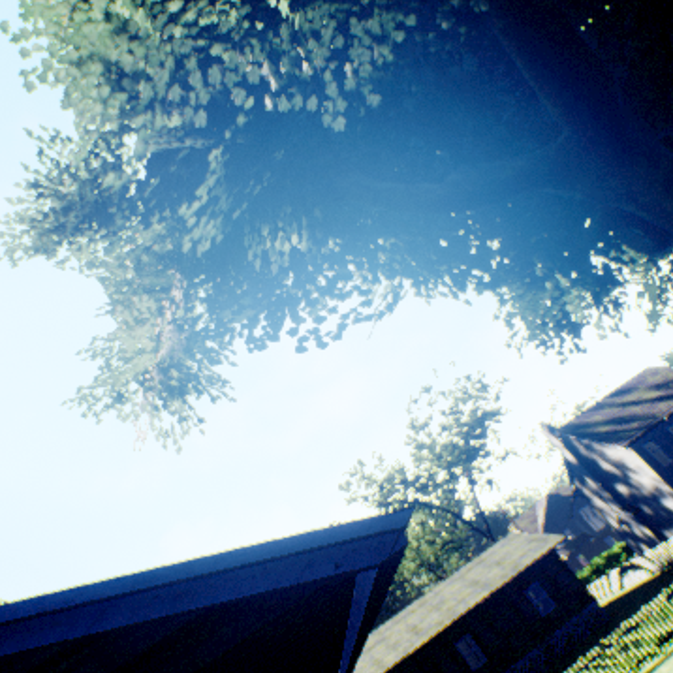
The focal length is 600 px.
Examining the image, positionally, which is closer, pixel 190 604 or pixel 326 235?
pixel 190 604

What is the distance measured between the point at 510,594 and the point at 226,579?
3617 cm

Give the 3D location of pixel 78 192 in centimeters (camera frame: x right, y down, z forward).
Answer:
(-946, -523, 2122)

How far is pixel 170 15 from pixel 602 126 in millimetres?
12944

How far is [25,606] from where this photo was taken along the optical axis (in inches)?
107

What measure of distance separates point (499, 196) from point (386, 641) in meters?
26.7

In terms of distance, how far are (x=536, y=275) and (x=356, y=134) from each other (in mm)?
10309

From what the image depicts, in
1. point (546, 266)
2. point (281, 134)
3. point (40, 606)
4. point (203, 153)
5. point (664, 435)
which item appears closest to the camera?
point (40, 606)

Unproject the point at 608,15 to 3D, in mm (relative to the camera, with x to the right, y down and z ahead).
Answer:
(8774, -10458, 20542)

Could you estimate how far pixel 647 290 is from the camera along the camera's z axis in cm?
3381

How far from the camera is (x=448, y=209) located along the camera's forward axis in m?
20.6

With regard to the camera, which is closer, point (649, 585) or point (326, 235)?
point (326, 235)

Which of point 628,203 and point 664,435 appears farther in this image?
point 664,435

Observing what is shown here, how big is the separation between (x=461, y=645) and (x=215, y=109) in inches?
1547

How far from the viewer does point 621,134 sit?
19.8m

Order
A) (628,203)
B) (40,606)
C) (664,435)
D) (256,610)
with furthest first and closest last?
1. (664,435)
2. (628,203)
3. (256,610)
4. (40,606)

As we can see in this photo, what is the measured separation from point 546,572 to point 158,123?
31.8 metres

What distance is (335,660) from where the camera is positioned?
7.79m

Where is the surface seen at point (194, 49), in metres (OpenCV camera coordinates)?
(-3.72, -7.42, 15.37)

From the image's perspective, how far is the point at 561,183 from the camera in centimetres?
2169

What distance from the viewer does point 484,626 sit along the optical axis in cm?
3391

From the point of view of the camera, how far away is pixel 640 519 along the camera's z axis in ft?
156

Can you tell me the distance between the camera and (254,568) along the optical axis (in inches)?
115
